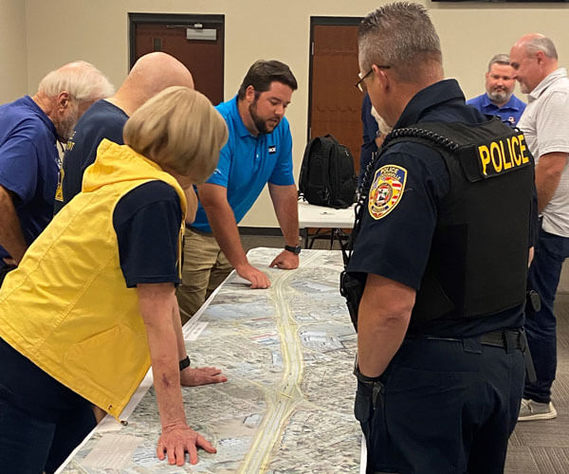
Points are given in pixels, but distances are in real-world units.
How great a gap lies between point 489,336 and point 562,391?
2449 millimetres

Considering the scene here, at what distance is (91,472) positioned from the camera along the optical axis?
1.18m

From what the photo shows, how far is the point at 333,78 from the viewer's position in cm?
698

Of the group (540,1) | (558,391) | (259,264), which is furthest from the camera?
(540,1)

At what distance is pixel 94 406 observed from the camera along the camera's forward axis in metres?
1.53

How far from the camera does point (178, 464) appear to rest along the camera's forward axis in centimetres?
122

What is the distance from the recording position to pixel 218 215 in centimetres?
255

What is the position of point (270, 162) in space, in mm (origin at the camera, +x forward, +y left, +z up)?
(2893, 60, 325)

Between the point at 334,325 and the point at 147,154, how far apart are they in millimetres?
993

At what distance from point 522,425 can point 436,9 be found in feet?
16.0

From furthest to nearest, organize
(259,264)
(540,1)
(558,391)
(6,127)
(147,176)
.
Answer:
(540,1) → (558,391) → (259,264) → (6,127) → (147,176)

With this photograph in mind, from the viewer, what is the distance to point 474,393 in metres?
1.29

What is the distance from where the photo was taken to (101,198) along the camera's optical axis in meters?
1.26

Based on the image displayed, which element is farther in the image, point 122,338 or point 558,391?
point 558,391

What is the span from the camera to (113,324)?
134cm

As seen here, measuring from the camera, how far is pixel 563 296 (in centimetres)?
557

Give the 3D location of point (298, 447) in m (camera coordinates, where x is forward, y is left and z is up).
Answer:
(1.30, -0.03, -0.42)

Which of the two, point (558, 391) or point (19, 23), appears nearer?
point (558, 391)

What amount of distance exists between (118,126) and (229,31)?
540cm

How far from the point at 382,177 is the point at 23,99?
1.59 meters

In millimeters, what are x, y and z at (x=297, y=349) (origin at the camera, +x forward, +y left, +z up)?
(1853, -36, -315)

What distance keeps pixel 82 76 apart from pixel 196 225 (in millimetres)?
804

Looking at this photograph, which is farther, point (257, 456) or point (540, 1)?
point (540, 1)
